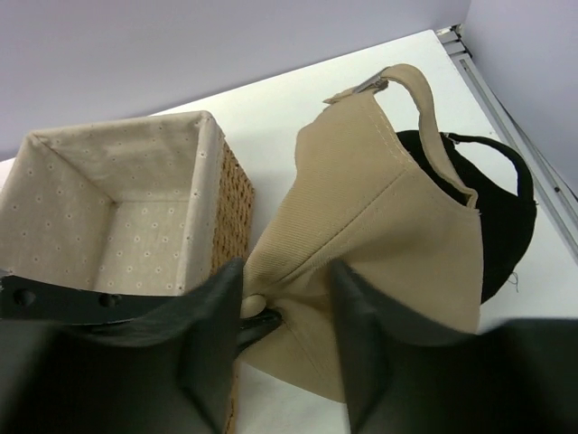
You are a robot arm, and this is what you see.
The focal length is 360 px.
[request] Pulling a blind down over this picture from the top, which disappears first: the little top button located at 254,305 or the tan cap located at 362,205?
[reply] The tan cap
[request] Dragging a cursor across the photo from the right edge to the left edge, which would it pass first, the tan cap located at 362,205 or the strap located at 525,175?
[reply] The strap
[request] Pushing the strap located at 525,175 rightward: does that bring it nearer the image centre?
[reply] No
[request] Drawing a vertical line through the little top button located at 254,305, how many of the tan cap located at 362,205 and the little top button located at 254,305 lie strictly to its left in the picture: none or one?
[reply] None
